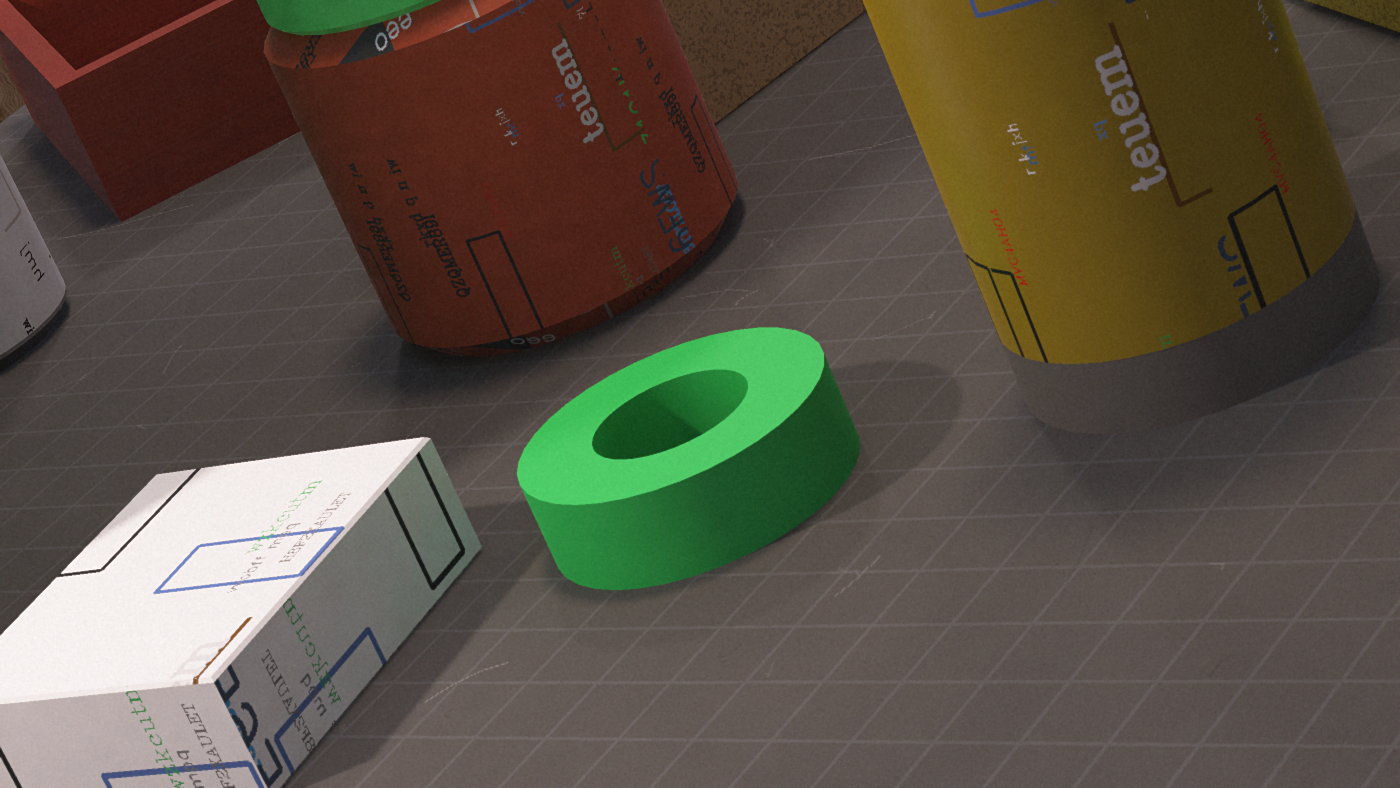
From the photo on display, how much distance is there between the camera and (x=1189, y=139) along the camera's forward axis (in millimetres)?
716

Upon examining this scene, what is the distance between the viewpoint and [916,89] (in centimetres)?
72.9

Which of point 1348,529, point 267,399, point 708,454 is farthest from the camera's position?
point 267,399

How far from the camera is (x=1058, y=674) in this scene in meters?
0.674

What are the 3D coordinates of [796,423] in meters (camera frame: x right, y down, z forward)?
(0.018, 0.005, 0.759)

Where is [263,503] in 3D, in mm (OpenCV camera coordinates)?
(-85, 21, 797)

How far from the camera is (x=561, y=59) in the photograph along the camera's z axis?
2.830 feet

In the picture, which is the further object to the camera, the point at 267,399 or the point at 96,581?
the point at 267,399

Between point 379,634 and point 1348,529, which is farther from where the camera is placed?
point 379,634

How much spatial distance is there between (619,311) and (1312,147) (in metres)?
0.200

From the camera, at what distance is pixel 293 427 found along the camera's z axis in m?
0.903

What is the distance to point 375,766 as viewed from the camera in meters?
0.741

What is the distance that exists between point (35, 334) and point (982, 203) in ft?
1.163

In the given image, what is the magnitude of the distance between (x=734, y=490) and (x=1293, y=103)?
0.123 meters

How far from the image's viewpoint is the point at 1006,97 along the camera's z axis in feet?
2.344

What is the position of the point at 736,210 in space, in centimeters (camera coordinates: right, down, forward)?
(0.8, -4.1, 91.5)

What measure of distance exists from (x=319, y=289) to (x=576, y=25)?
0.139 metres

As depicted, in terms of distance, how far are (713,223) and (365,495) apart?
14.2cm

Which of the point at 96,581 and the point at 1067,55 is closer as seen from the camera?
the point at 1067,55

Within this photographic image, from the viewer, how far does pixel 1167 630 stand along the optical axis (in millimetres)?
673

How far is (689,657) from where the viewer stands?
2.397 ft

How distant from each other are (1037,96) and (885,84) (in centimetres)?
23.9

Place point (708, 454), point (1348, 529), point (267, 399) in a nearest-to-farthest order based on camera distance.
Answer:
1. point (1348, 529)
2. point (708, 454)
3. point (267, 399)
